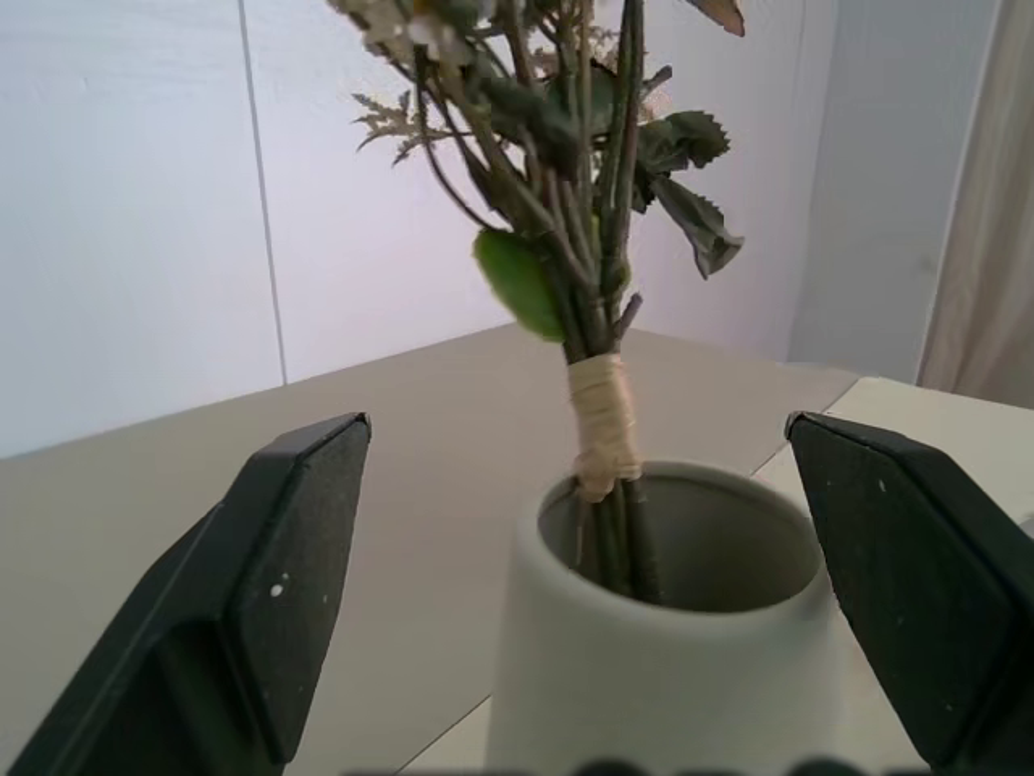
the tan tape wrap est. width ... 0.011 m
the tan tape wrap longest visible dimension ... 0.027 m
